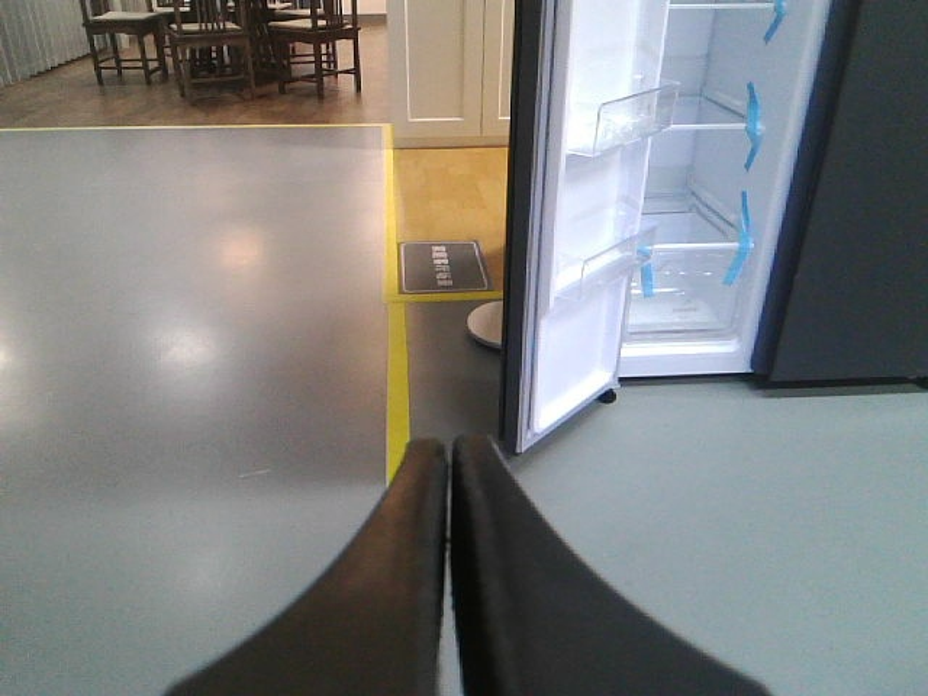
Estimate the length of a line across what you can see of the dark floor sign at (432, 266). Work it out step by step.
Actual size ≈ 28.3 cm
Edges: (400, 267), (483, 266)
Size in pixels = √((483 - 400)² + (267 - 266)²) = 83 px
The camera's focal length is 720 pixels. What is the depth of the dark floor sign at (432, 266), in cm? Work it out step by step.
Distance from the camera = focal length × actual size / size in pixels = 720 × 28.3 / 83 = 245.5 cm
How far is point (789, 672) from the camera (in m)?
1.094
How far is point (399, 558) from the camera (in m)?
0.081
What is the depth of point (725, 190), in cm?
182.2
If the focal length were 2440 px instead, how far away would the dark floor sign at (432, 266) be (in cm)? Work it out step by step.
Distance from the camera = focal length × actual size / size in pixels = 2440 × 28.3 / 83 = 832.0 cm
